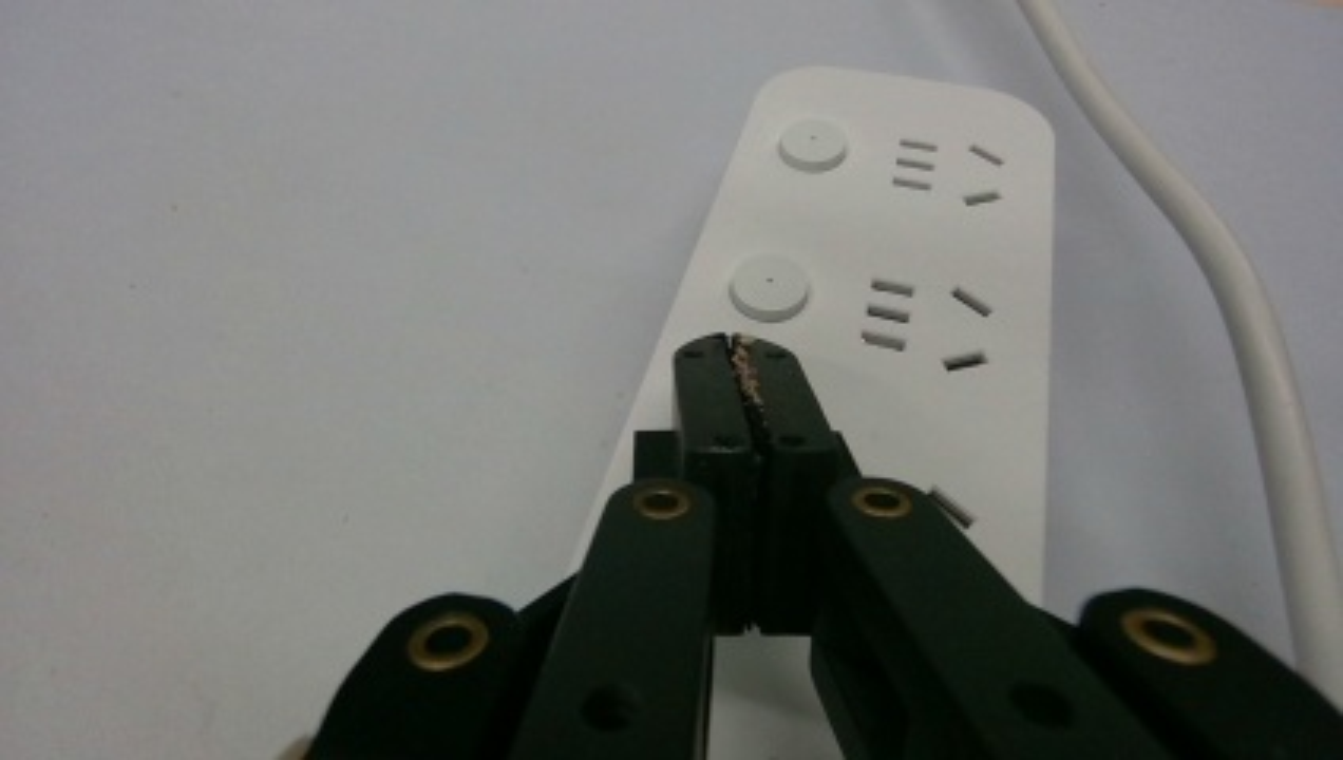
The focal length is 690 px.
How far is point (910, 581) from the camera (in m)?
0.061
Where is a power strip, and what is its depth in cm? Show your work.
Location: (875, 258)
Endpoints: (687, 272), (1045, 354)
Apparent span = sqrt((1045 - 687)^2 + (354 - 272)^2) = 367 px
Actual span: about 6.6 cm
Distance = focal length * actual span / apparent span = 690 * 6.6 / 367 = 12.4 cm
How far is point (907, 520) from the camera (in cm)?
7.0
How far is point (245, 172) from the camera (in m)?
0.204
